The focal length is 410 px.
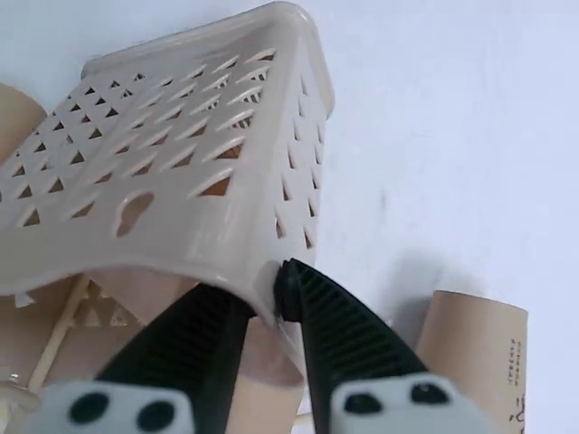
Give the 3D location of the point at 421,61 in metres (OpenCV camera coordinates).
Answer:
(0.089, -0.113, 0.297)

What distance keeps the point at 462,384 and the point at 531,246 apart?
11.8 cm

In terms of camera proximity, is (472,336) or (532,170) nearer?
(472,336)

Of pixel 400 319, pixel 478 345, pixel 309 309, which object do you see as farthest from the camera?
pixel 400 319

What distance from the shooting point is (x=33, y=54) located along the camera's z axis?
30.5 centimetres

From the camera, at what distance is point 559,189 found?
0.285 meters

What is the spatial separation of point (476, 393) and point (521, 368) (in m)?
0.031

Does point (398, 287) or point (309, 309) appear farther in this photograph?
point (398, 287)

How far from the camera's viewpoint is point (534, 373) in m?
0.273

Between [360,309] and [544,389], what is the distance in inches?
9.44

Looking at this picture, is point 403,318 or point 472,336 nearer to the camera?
point 472,336

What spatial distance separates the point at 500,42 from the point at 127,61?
0.850ft

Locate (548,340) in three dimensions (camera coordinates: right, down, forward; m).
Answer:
(0.168, 0.083, 0.275)

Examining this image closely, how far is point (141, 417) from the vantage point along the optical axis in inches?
2.80

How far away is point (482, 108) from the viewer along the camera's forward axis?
0.959 feet

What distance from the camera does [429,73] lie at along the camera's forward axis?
0.971 feet

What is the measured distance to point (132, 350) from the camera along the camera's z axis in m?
0.090

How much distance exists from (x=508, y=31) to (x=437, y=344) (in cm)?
23.0

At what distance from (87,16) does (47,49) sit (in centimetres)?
3.8

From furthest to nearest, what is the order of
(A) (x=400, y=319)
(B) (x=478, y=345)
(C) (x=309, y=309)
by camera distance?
(A) (x=400, y=319) > (B) (x=478, y=345) > (C) (x=309, y=309)

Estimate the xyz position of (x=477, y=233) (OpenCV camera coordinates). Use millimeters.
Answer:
(124, 11, 284)

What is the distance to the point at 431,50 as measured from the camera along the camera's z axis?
298 mm

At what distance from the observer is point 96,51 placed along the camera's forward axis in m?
0.304
